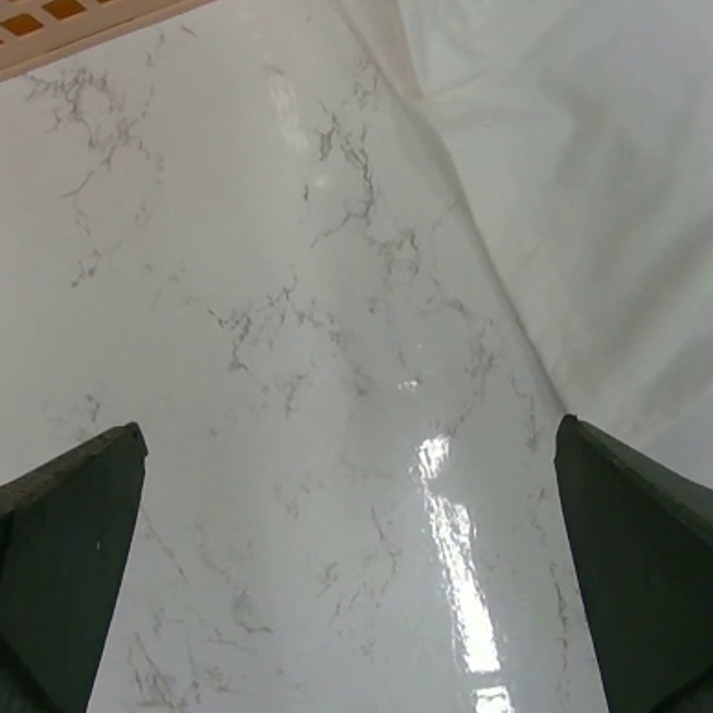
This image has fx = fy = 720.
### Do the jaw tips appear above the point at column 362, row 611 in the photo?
Yes.

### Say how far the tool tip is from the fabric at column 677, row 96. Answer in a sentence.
The straight-line distance between the gripper tips and the fabric at column 677, row 96 is 20.4 centimeters.

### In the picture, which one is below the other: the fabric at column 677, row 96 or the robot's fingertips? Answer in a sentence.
The robot's fingertips appear below the fabric at column 677, row 96 in the picture.

